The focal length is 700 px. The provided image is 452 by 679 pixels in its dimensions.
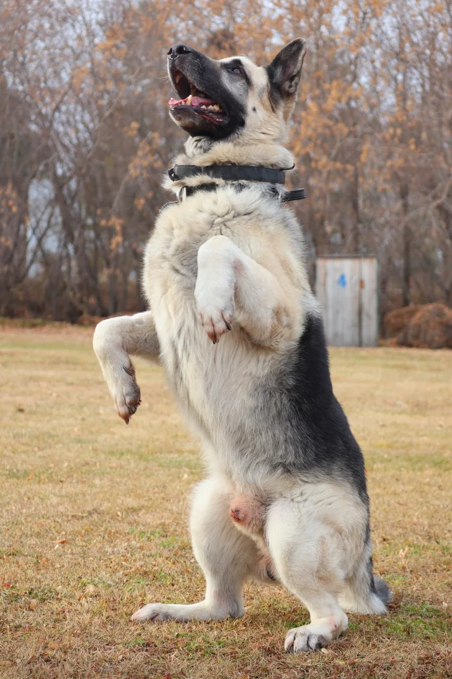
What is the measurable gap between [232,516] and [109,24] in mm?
22398

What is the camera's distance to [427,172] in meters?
22.8

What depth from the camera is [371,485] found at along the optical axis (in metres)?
6.16

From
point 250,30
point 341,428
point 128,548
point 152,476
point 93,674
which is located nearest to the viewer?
point 93,674

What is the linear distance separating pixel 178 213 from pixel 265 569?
5.64 ft

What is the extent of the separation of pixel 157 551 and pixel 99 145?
2223 cm

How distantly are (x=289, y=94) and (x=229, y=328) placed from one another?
1661 mm

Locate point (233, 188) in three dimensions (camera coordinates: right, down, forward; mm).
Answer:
(36, -722, 3359)

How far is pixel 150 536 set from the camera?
4531 mm

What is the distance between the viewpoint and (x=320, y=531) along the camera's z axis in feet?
9.83

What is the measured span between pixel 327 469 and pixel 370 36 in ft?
66.6

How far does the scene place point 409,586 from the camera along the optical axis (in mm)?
3836

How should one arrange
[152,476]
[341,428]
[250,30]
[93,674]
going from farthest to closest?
[250,30] > [152,476] > [341,428] > [93,674]

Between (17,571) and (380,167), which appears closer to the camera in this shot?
(17,571)

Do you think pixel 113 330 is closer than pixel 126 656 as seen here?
No

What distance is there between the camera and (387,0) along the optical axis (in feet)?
65.8

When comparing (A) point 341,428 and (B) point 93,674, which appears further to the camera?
(A) point 341,428

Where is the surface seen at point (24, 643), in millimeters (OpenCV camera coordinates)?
(-832, 1255, 2904)

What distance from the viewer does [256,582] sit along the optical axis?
3996 mm

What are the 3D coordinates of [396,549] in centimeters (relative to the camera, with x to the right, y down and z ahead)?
(108, 133, 443)

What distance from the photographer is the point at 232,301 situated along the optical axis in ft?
9.29

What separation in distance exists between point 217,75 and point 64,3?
69.0 ft

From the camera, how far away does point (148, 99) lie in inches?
950
